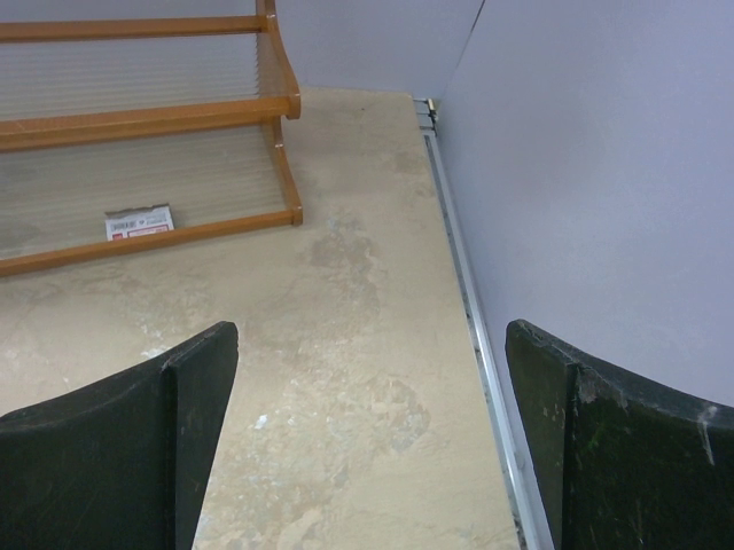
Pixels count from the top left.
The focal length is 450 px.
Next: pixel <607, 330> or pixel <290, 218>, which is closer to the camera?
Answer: pixel <607, 330>
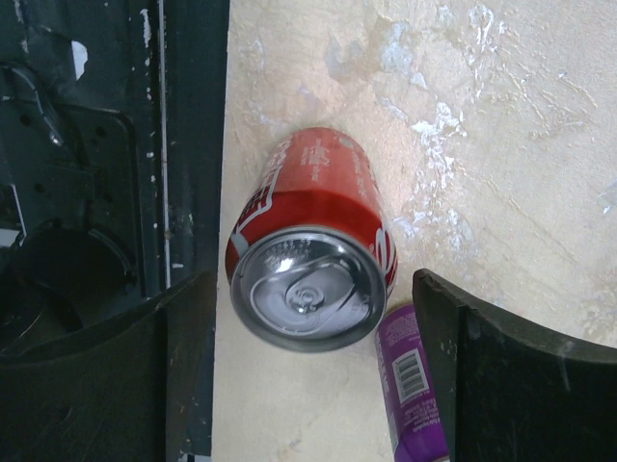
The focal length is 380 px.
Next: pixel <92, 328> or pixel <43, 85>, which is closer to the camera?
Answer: pixel <92, 328>
